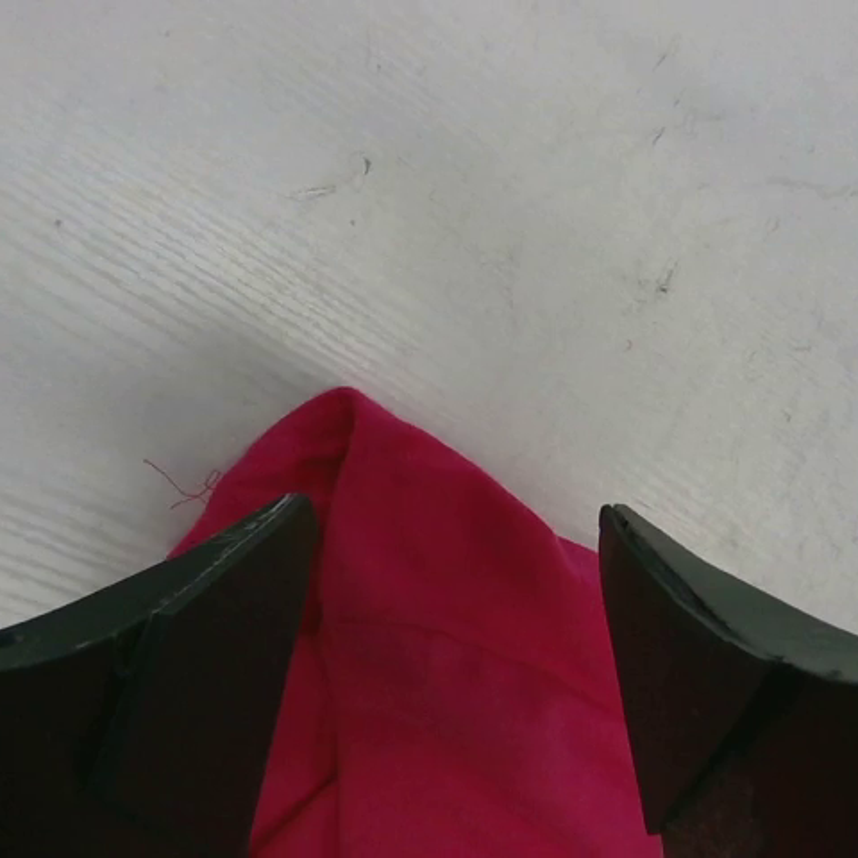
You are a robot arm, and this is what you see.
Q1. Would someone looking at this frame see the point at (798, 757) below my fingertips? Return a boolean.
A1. True

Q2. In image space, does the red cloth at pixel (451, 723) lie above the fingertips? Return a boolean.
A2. False

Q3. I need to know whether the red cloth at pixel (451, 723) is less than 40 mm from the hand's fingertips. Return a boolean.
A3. False

